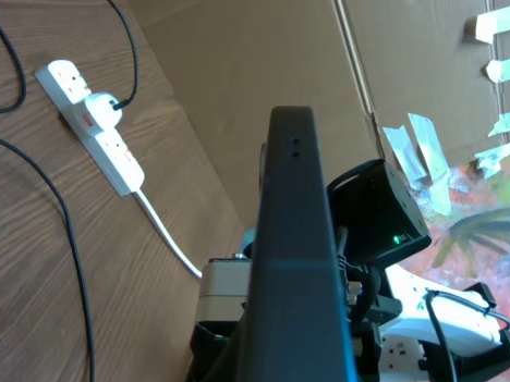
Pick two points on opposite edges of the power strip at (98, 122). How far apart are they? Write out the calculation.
Actual size ≈ 6.4 cm
Edge pixels: (78, 136), (115, 111)
Apparent size = sqrt((115 - 78)^2 + (136 - 111)^2) = 45 px
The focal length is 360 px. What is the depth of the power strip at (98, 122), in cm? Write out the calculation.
Distance from the camera = focal length * actual size / apparent size = 360 * 6.4 / 45 = 51.2 cm
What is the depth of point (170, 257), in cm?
63.5
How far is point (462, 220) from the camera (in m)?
1.048
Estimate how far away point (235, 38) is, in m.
0.817
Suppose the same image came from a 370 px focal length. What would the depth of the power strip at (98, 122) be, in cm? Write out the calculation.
Distance from the camera = focal length * actual size / apparent size = 370 * 6.4 / 45 = 52.6 cm
